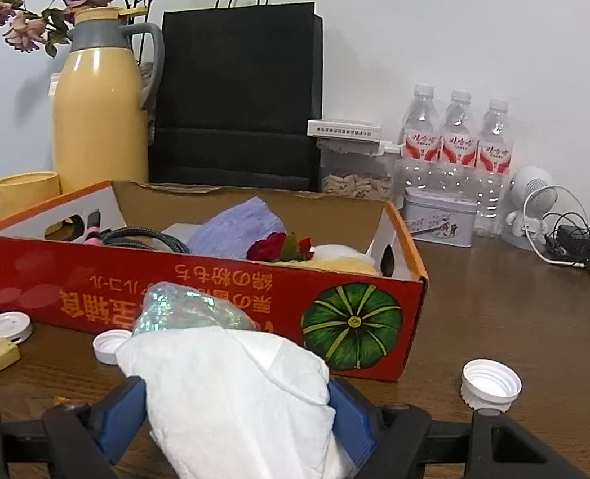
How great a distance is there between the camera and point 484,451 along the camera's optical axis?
0.232 ft

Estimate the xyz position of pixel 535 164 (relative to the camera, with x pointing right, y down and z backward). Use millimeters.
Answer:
(423, -140, -640)

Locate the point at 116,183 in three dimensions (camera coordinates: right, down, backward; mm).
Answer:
(-212, -72, -470)

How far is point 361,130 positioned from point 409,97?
0.618ft

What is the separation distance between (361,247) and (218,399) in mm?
361

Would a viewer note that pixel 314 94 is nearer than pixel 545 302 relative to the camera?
No

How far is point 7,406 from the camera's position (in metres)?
0.183

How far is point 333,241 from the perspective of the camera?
1.512 ft

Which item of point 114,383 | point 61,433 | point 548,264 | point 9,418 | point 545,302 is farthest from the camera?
point 548,264

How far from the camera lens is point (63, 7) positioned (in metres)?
0.696

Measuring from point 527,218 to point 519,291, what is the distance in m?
0.246

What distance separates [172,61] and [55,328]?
0.493 meters

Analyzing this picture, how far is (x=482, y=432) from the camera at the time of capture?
78 millimetres

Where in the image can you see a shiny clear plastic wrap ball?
(189, 311)

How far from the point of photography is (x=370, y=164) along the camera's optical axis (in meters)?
0.575

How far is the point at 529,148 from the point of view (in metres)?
0.635

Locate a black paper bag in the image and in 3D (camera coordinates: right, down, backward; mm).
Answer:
(236, 94), at (-82, -220, -602)

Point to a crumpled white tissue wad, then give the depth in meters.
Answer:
(236, 410), 0.112 meters

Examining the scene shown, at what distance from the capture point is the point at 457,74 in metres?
0.629

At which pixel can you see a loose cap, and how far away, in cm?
(491, 381), 23.1 cm

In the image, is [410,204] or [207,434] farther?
[410,204]
